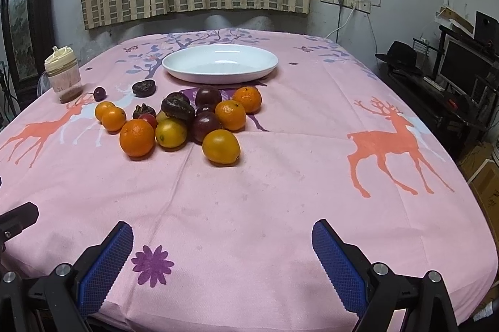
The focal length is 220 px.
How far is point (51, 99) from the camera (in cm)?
44.0
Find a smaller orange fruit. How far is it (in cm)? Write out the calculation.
Position in the image: (249, 97)
Edge pixels: (239, 88), (259, 108)
Apparent size = √((259 − 239)² + (108 − 88)²) = 28 px
Real size ≈ 4.2 cm
Depth = focal length × real size ÷ apparent size = 220 × 4.2 ÷ 28 = 33.0 cm
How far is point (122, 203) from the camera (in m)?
0.200
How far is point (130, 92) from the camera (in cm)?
41.9
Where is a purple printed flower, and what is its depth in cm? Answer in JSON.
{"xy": [152, 267], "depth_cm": 14.7}
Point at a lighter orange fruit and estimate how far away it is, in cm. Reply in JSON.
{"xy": [104, 105], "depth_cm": 31.5}
